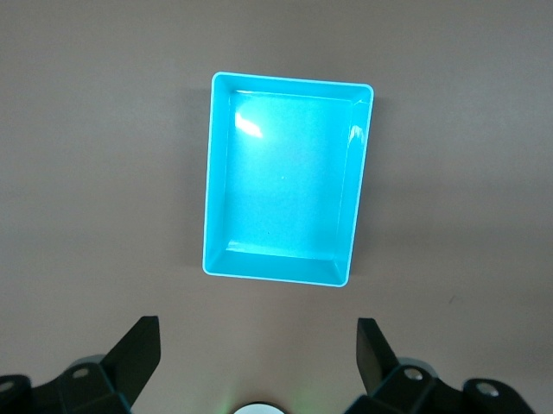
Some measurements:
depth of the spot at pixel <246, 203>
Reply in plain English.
From the lens, the spot at pixel <246, 203> is about 63.3 centimetres away.
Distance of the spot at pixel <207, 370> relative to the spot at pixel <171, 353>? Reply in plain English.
The real-world distance between the spot at pixel <171, 353> and the spot at pixel <207, 370> is approximately 8.5 centimetres.
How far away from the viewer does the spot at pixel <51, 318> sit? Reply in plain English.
In camera coordinates, the spot at pixel <51, 318> has a depth of 68.9 centimetres.
